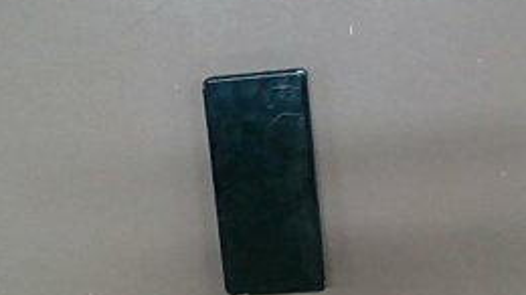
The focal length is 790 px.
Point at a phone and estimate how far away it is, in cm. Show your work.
Pixel: (257, 112)
Endpoints: (254, 72), (276, 294)
Span in the image = sqrt((276 - 254)^2 + (294 - 72)^2) = 223 px
Actual span: about 15.8 cm
Depth = focal length * actual span / span in the image = 790 * 15.8 / 223 = 56.0 cm
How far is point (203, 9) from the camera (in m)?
0.539
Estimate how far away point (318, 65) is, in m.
0.542
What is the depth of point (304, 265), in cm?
55.3
